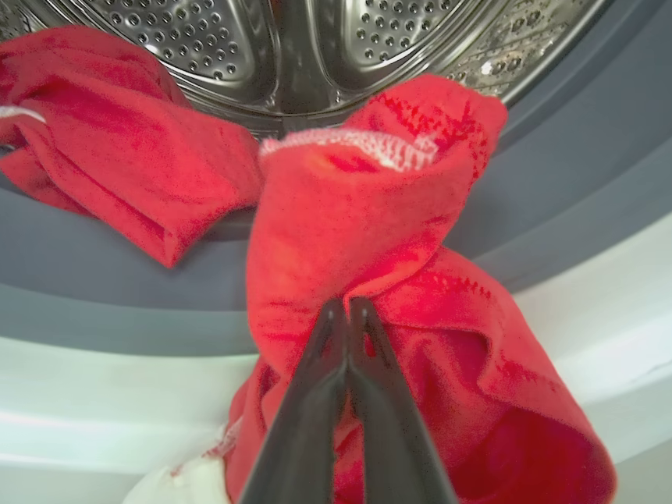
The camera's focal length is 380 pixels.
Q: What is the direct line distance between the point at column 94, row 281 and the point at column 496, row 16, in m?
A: It comes to 0.389 meters.
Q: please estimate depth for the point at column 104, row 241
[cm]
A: Estimated at 16.1 centimeters.
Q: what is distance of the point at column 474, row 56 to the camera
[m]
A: The depth is 0.367 meters.
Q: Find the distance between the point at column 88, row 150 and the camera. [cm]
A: Depth: 16.0 centimeters.
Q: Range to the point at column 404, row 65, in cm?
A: I'd estimate 41.4 centimeters.
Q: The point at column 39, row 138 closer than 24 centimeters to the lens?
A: Yes
